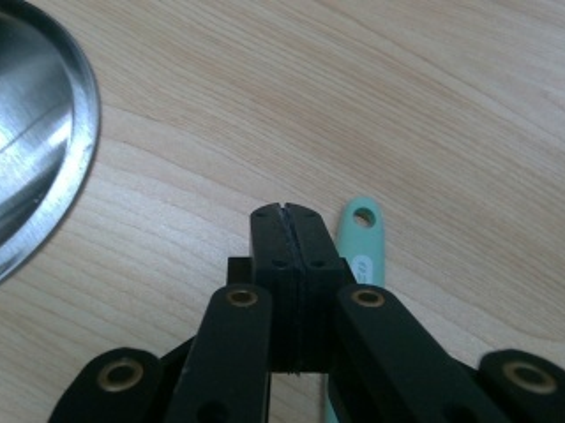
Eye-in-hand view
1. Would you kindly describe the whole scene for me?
A black gripper reaches in from the bottom of the view over a pale, wood-grained surface. Part of a round, shiny metal dish or tray shows at the upper left, and a mint-green handle with a hole in its end lies partly hidden behind the gripper.
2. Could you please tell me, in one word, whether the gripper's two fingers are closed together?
Yes
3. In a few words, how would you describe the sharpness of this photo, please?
Slightly soft and grainy
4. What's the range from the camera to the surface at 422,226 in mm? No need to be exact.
~147 mm
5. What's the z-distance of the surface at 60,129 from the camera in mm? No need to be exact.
~142 mm
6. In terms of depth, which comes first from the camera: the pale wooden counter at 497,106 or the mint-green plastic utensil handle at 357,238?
the mint-green plastic utensil handle
